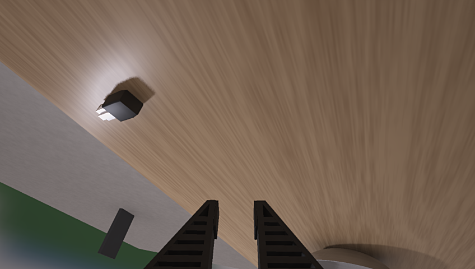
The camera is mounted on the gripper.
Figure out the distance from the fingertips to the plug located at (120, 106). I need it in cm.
Roughly 10.6 cm.
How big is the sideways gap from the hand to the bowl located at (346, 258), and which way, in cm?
12.8 cm to the right.
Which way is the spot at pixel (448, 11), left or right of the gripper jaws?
Right for the spot at pixel (448, 11).
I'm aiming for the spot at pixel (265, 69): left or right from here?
Easy: right.
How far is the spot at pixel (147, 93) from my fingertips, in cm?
I estimate 9.9 cm.
